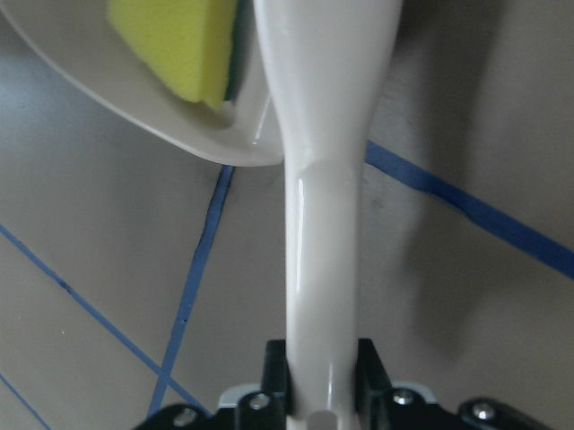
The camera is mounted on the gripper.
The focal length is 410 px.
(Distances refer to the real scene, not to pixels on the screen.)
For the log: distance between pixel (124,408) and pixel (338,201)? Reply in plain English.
I get 35 cm.
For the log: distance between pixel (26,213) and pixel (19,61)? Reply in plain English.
I get 13 cm.
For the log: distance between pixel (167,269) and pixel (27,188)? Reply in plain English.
I get 16 cm.
